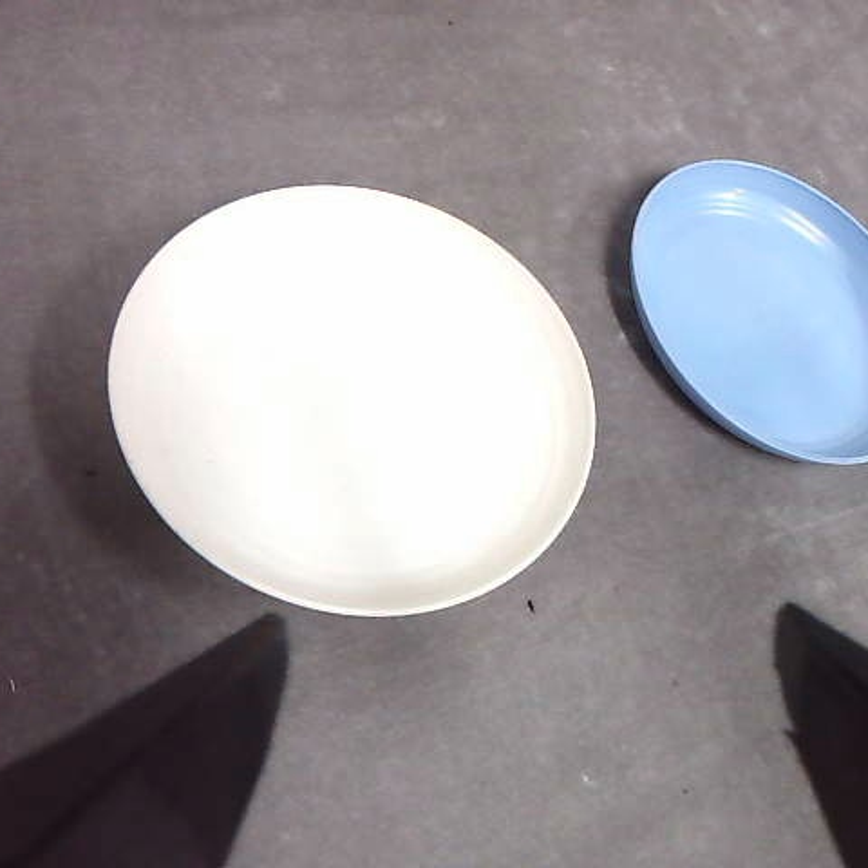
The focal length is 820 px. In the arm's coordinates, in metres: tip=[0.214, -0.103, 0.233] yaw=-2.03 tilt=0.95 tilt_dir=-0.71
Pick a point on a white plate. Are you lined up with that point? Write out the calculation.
White plate: pixel (353, 400)
Going straight down, the gripper lands at: (343, 811)
Gap right in the picture ≈ -0.018 m
Gap up in the picture ≈ 0.167 m
Picture right, in the arm's axes = (cos(yaw), sin(yaw)) = (cos(-2.03), sin(-2.03)) = (-0.443, -0.896)
Picture up, in the arm's axes = (-sin(yaw), cos(yaw)) = (0.896, -0.443)
Move = gap right × picture right + gap up × picture up = -0.018 × (-0.443, -0.896) + 0.167 × (0.896, -0.443) = (0.158, -0.058) m
Goal = tip + move = (0.214, -0.103) + (0.158, -0.058) = (0.372, -0.161) m
Length of the move = √(0.158² + (-0.058)²) = 0.168 m
Lined up (within 0.02 m)? 0.168 ≥ 0.02, so no
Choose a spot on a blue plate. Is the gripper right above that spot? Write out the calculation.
Blue plate: pixel (785, 306)
Going straight down, the gripper lands at: (343, 811)
Gap right in the picture ≈ 0.232 m
Gap up in the picture ≈ 0.290 m
Picture right, in the arm's axes = (cos(yaw), sin(yaw)) = (cos(-2.03), sin(-2.03)) = (-0.443, -0.896)
Picture up, in the arm's axes = (-sin(yaw), cos(yaw)) = (0.896, -0.443)
Move = gap right × picture right + gap up × picture up = 0.232 × (-0.443, -0.896) + 0.290 × (0.896, -0.443) = (0.157, -0.336) m
Goal = tip + move = (0.214, -0.103) + (0.157, -0.336) = (0.371, -0.439) m
Length of the move = √(0.157² + (-0.336)²) = 0.371 m
Lined up (within 0.02 m)? 0.371 ≥ 0.02, so no
